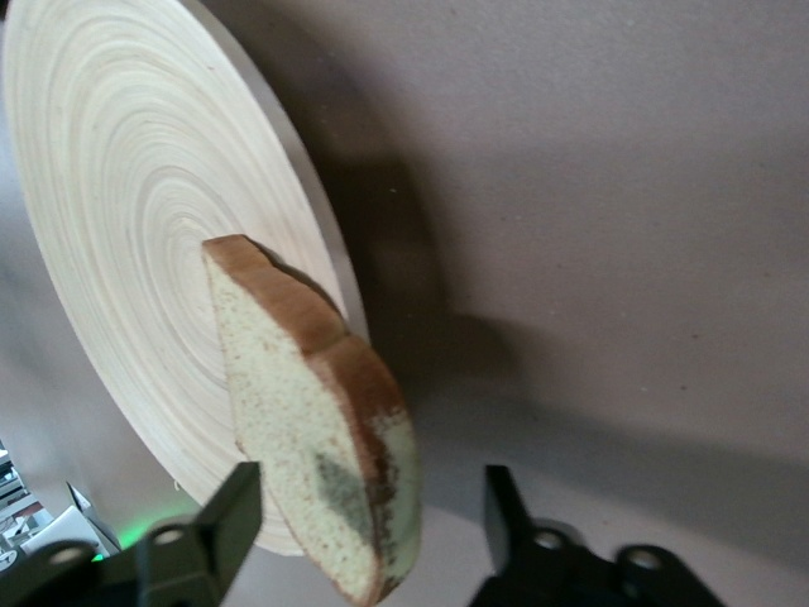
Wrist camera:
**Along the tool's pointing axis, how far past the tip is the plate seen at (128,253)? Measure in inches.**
approximately 5.7 inches

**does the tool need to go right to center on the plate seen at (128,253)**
no

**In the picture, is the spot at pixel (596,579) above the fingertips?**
no

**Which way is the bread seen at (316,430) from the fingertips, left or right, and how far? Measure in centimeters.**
1.8 centimeters left

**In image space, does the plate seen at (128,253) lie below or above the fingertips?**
above

